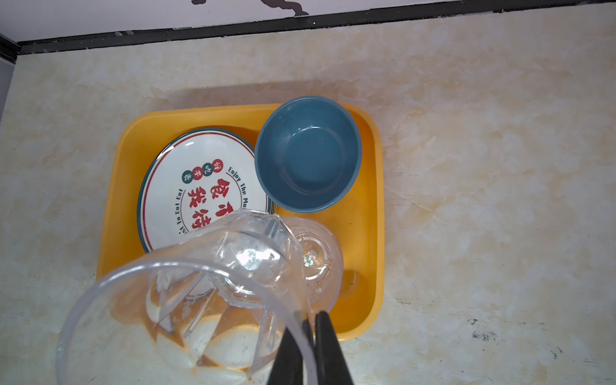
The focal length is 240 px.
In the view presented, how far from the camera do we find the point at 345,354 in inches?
12.36

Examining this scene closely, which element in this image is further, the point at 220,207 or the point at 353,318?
the point at 220,207

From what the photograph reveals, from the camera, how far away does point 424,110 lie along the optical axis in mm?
341

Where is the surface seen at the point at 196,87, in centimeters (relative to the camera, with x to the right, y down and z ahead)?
(-19.0, -16.8, 41.1)

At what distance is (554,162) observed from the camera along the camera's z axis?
0.304 m

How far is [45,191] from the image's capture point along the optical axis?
43.3 centimetres

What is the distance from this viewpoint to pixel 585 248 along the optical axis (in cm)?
28.6

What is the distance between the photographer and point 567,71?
0.316 metres

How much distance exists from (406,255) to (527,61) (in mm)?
300

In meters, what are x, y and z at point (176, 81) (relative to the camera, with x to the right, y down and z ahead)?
(-0.229, -0.182, 0.420)

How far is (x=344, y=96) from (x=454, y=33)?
181 millimetres

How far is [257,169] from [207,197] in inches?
4.86

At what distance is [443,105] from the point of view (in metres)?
0.337

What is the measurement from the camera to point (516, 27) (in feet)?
1.101

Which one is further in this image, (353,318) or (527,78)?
(527,78)

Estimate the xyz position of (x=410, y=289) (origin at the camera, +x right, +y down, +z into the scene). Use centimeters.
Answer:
(13.0, 11.5, 31.2)

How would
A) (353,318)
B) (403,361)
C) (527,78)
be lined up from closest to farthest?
(353,318)
(403,361)
(527,78)

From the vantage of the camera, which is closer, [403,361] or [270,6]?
[403,361]

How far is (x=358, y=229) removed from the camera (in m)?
0.329

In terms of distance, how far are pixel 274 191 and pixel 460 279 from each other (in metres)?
0.253

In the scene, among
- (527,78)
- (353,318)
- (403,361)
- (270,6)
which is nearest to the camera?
(353,318)

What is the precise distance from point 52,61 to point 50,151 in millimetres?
180

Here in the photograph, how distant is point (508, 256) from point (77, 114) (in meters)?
0.719
